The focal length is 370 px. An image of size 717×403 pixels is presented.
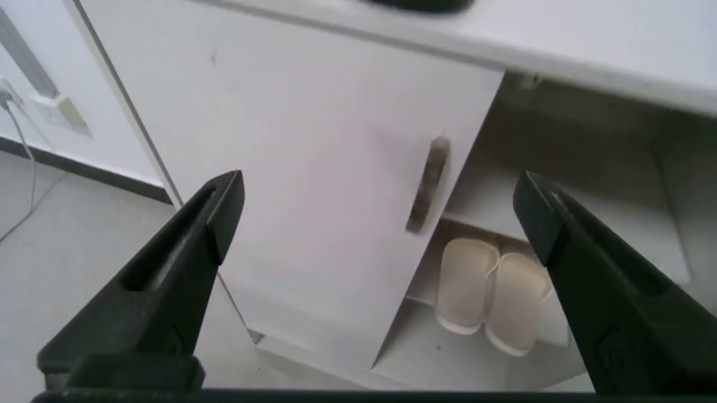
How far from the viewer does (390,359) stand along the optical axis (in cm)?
72.2

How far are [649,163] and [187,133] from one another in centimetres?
52.5

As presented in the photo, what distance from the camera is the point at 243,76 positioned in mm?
253

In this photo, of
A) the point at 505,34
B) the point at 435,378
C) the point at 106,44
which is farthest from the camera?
the point at 435,378

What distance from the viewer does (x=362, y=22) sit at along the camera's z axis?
20.3 centimetres

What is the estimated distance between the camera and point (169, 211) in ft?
3.397

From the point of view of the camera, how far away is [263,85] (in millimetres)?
254

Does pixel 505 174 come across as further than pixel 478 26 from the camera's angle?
Yes

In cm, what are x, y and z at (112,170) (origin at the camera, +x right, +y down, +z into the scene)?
(-68.9, -8.1, 102.2)

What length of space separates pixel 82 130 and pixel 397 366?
94.7cm

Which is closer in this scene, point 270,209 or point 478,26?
point 478,26

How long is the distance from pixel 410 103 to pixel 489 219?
194 millimetres

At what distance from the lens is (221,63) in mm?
250

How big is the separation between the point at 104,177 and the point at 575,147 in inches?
45.75

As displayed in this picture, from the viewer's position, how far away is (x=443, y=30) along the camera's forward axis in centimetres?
19.5

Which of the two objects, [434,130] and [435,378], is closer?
[434,130]

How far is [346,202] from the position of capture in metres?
0.324

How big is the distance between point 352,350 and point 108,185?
2.969 ft

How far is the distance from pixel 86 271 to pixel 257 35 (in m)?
0.993

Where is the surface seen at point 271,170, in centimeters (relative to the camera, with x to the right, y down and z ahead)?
(-7.5, -2.5, 32.1)

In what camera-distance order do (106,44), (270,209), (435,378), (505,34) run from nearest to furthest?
1. (505,34)
2. (106,44)
3. (270,209)
4. (435,378)

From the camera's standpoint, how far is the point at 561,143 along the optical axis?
1.542 feet

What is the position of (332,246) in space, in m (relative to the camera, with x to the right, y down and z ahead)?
(-0.027, 0.050, 0.389)
